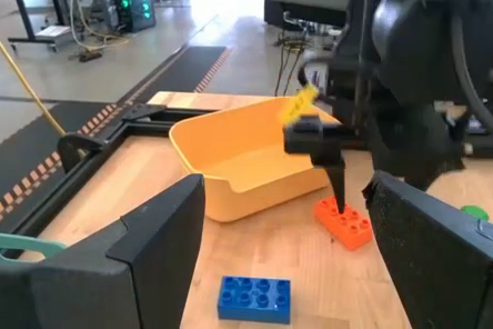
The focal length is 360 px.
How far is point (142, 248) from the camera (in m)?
0.065
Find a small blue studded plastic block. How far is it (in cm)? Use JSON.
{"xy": [253, 297], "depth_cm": 31.6}
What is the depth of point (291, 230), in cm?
40.9
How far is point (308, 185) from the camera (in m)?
0.445
